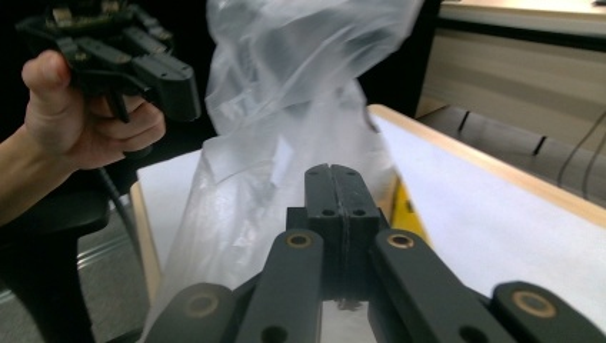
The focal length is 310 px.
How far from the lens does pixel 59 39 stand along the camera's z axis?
18.8cm

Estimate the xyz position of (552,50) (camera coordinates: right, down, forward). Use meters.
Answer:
(0.974, -0.470, 1.202)

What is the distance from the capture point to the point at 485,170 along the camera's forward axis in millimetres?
507

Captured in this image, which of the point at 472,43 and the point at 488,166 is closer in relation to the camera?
the point at 488,166

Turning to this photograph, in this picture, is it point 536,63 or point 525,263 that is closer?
point 525,263

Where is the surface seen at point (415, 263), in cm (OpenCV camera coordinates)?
(2.3, 1.8, 6.2)

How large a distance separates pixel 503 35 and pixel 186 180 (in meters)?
1.433

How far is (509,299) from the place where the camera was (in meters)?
0.054

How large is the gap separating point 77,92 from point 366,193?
0.723 feet

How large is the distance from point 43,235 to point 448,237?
0.522 metres

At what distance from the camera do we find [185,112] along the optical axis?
18.3 cm

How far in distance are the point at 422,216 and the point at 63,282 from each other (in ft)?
1.756

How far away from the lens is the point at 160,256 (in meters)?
0.411

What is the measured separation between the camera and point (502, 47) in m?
1.332

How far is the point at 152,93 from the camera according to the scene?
0.182 meters

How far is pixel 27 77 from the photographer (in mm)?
187

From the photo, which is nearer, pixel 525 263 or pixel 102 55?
pixel 102 55
